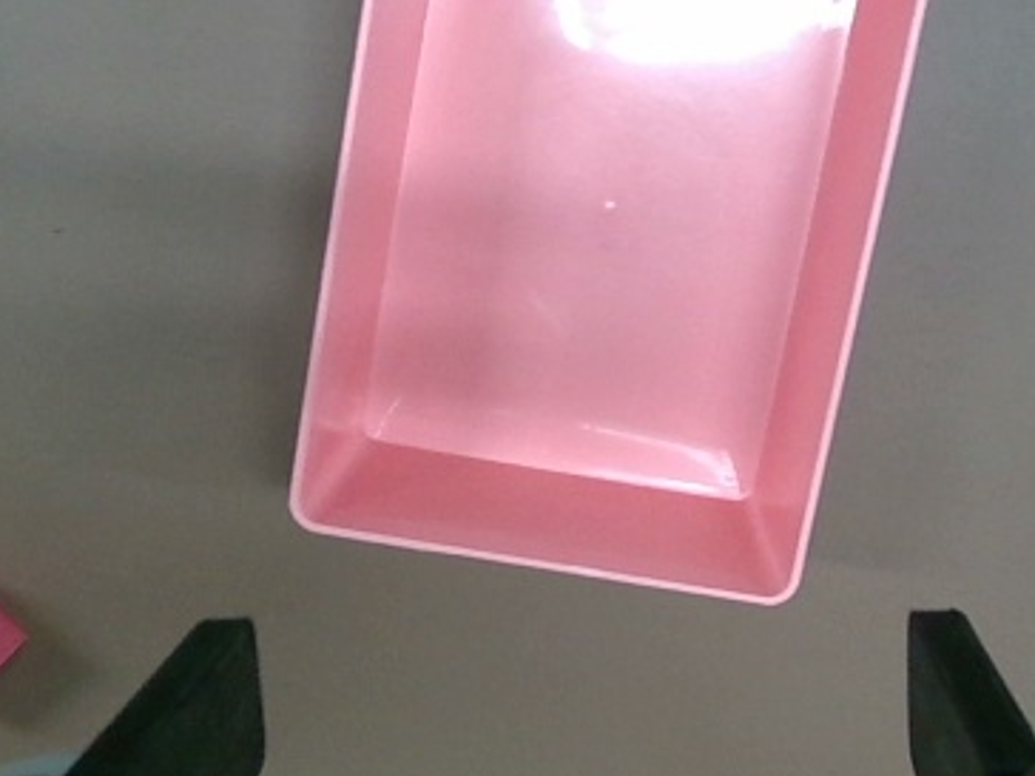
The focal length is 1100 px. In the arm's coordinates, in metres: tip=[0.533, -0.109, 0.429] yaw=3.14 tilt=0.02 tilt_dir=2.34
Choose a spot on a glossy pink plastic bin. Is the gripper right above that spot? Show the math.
Glossy pink plastic bin: pixel (629, 98)
Spot straight below the gripper: (616, 235)
Error right in the image ~ 0.009 m
Error up in the image ~ 0.073 m
Image right, in the arm's axes = (cos(yaw), sin(yaw)) = (cos(3.14), sin(3.14)) = (-1.000, 0.002)
Image up, in the arm's axes = (-sin(yaw), cos(yaw)) = (-0.002, -1.000)
Move = error right * image right + error up * image up = 0.009 * (-1.000, 0.002) + 0.073 * (-0.002, -1.000) = (-0.009, -0.073) m
New position = tip + move = (0.533, -0.109) + (-0.009, -0.073) = (0.524, -0.182) m
Length of the move = sqrt((-0.009)**2 + (-0.073)**2) = 0.074 m
Lined up (within 0.02 m)? 0.074 >= 0.02, so no
